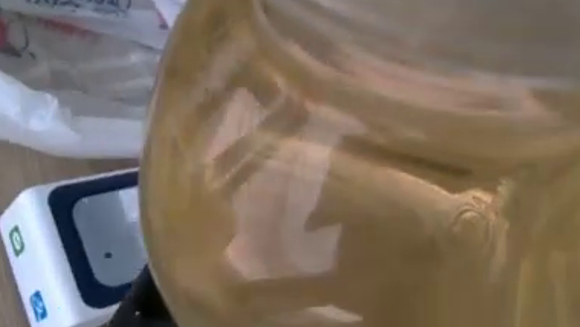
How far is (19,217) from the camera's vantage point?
0.329 metres

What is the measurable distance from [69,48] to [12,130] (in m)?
0.141

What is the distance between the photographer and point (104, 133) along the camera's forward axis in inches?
13.60

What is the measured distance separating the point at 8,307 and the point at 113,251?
0.077 m

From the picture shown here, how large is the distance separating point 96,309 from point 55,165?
14.2cm

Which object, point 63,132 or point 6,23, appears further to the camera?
point 6,23

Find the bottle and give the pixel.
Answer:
[449,207]

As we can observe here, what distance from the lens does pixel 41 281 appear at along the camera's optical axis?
314 millimetres

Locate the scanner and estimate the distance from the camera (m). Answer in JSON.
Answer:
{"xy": [83, 252], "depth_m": 0.321}

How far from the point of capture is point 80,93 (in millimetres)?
423

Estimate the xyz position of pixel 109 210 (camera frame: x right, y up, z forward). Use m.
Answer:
(-0.121, -0.032, 0.343)

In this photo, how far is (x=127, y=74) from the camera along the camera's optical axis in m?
0.483

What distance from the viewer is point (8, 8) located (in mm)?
429

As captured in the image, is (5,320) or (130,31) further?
(130,31)

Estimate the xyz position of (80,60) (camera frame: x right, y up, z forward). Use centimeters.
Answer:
(-18.5, 9.1, 45.9)

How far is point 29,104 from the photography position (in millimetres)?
322

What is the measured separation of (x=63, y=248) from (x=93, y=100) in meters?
0.157

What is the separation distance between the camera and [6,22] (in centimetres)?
42.7
